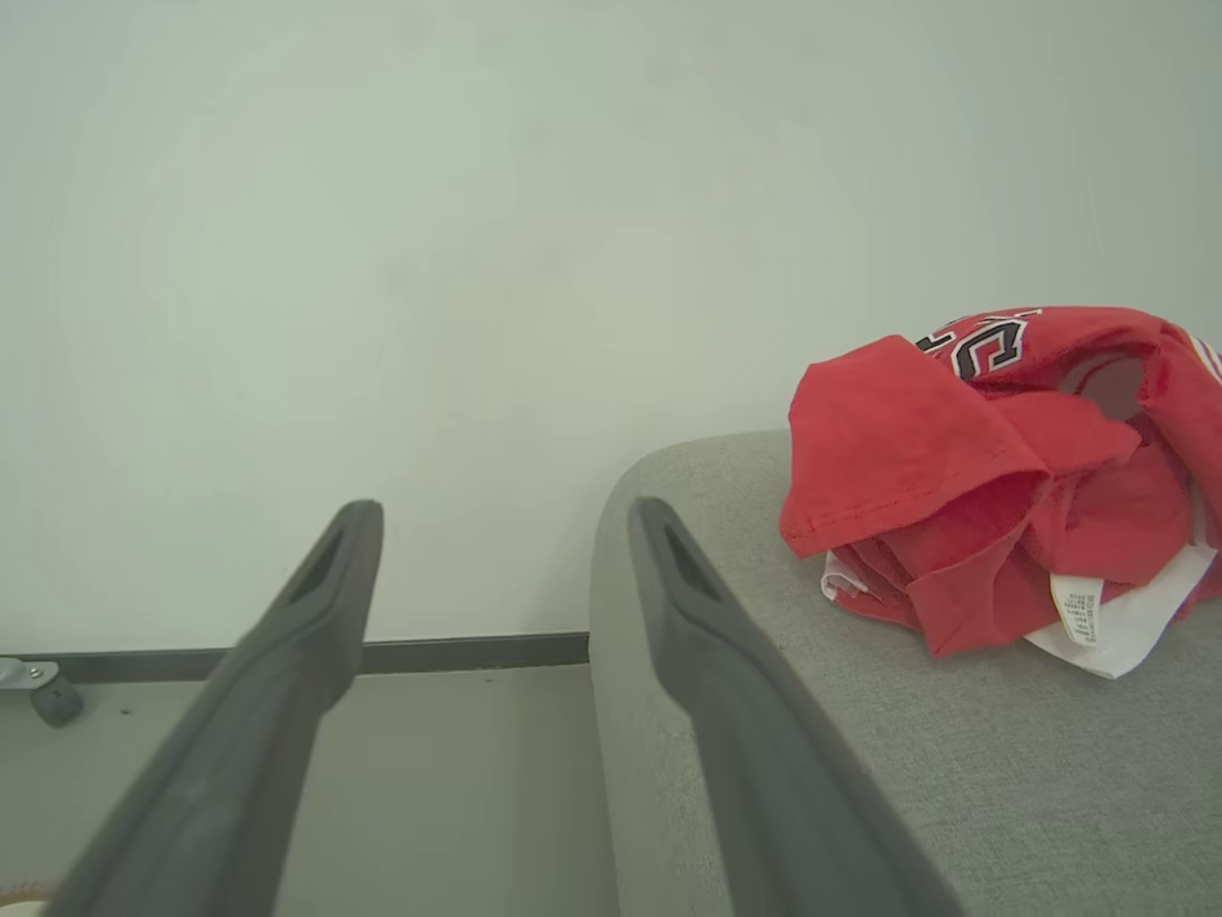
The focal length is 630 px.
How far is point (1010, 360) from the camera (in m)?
0.294
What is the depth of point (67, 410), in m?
0.664
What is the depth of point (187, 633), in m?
0.812
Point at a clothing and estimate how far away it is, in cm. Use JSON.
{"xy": [1036, 480], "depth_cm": 24.1}
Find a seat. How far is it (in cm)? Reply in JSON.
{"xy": [1061, 777], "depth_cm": 24.1}
